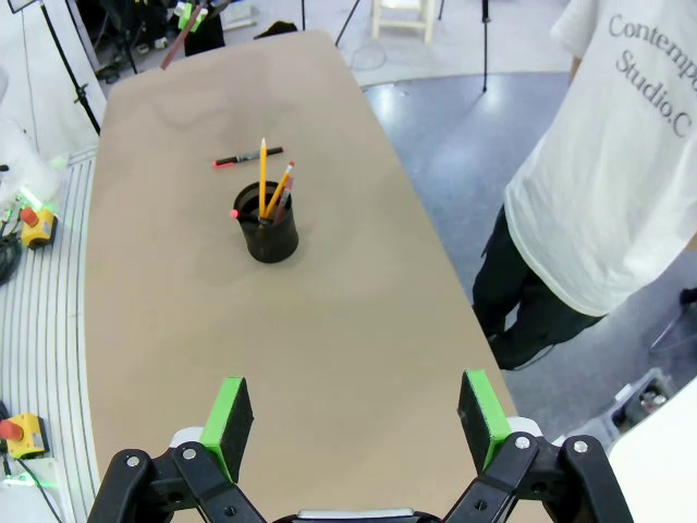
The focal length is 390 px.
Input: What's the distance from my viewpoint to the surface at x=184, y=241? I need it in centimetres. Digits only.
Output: 61.5
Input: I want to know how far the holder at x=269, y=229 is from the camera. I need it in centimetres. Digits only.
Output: 52.1
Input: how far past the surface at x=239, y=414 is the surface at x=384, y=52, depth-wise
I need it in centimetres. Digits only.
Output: 236.6
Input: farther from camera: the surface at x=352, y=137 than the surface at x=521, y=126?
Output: No
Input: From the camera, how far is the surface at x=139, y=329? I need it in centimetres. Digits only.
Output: 54.2
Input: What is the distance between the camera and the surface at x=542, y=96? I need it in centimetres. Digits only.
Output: 232.6
